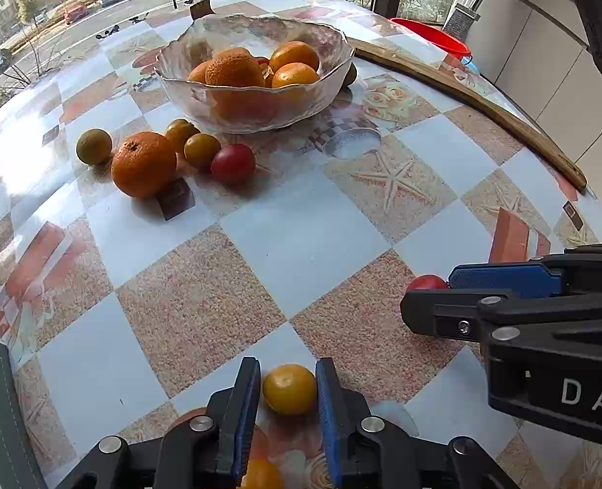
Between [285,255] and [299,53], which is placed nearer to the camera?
[285,255]

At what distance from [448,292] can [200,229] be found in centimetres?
12.1

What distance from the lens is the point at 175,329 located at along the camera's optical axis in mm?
127

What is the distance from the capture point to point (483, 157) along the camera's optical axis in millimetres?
196

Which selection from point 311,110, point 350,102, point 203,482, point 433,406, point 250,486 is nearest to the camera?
point 203,482

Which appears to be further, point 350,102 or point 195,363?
point 350,102

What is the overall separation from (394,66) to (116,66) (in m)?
0.281

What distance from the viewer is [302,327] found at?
0.131 metres

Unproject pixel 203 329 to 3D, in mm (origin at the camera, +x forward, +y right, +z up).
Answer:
(128, -44, -38)

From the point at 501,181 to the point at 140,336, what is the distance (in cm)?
25.2

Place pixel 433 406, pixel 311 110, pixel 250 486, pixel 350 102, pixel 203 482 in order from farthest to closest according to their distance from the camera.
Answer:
pixel 350 102
pixel 311 110
pixel 433 406
pixel 250 486
pixel 203 482

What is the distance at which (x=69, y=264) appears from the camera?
138mm

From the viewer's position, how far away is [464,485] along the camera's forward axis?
0.149 feet

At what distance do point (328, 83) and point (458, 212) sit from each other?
0.108 meters

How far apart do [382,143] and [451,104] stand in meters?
0.106

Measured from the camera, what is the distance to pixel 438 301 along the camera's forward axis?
4.09 inches

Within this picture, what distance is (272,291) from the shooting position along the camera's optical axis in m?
0.138

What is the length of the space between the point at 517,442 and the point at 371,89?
264 millimetres

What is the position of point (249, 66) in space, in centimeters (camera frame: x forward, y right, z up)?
(13.8, -2.5, 9.5)

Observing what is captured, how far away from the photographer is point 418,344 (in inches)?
5.12

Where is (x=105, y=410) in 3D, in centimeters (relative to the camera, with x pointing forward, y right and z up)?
(10.5, -9.4, -7.5)

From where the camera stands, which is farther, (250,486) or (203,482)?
(250,486)

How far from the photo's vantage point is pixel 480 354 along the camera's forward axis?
0.419 feet
